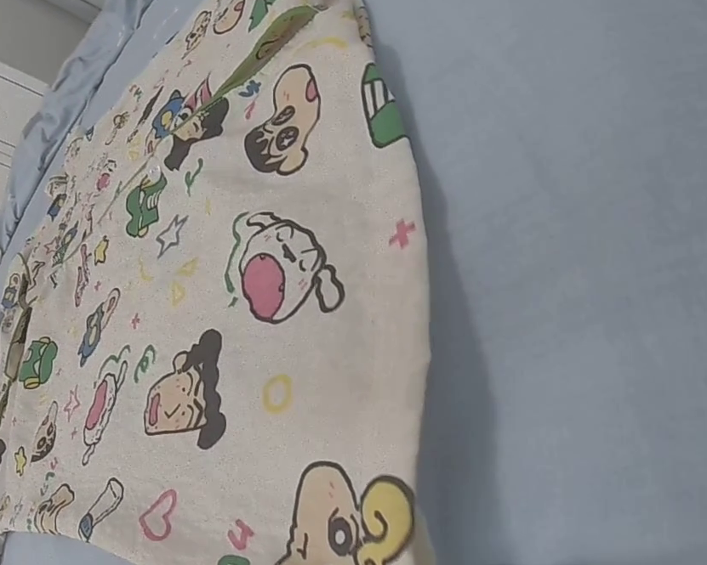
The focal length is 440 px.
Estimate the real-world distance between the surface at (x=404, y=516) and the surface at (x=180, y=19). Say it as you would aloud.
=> Twenty-one inches
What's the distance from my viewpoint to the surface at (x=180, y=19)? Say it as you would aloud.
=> Seventeen inches
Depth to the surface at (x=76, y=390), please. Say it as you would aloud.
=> Nine inches
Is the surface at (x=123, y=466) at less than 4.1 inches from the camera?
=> No
